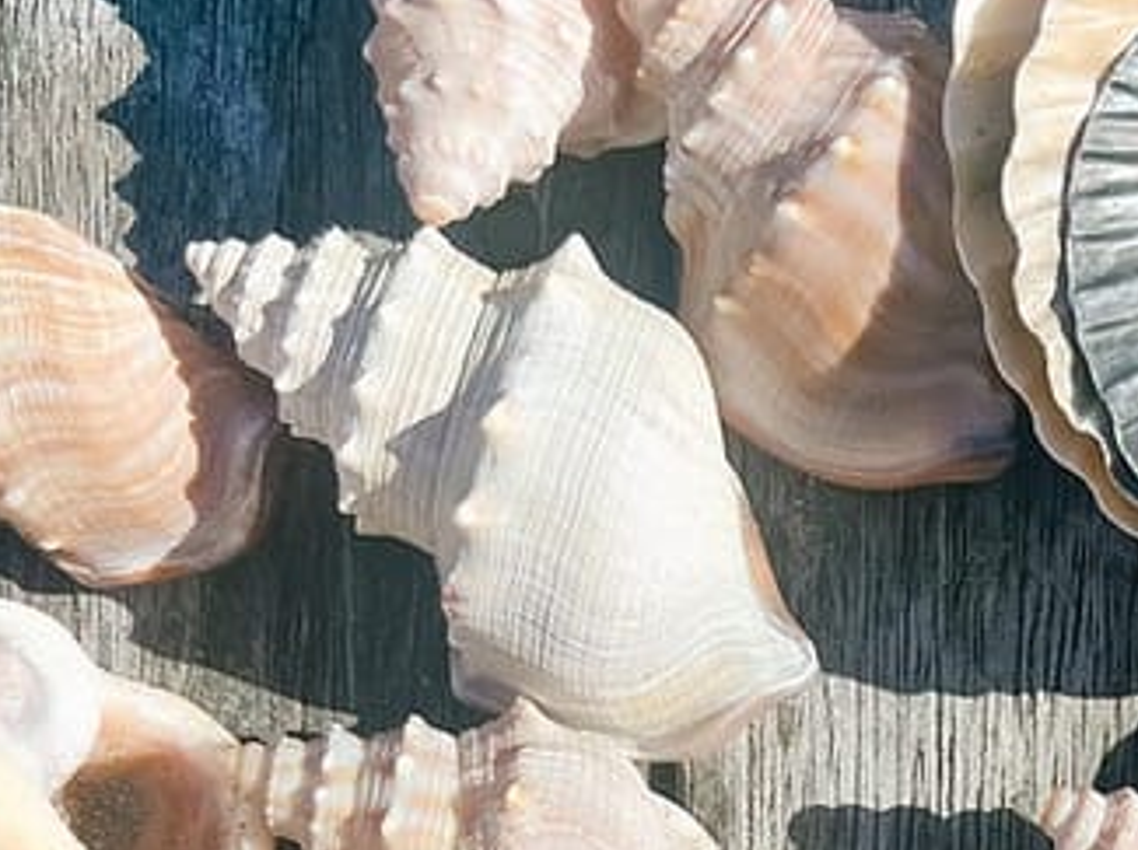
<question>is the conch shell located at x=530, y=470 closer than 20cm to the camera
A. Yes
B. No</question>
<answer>B.</answer>
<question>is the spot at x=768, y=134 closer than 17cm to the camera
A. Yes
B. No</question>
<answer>B.</answer>
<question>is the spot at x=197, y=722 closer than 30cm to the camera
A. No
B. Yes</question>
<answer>A.</answer>
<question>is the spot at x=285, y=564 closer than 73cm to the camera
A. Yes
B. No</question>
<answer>A.</answer>
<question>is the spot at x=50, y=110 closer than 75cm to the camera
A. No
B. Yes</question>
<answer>B.</answer>
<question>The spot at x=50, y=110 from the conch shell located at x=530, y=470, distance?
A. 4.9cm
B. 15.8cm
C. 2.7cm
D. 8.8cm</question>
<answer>D.</answer>
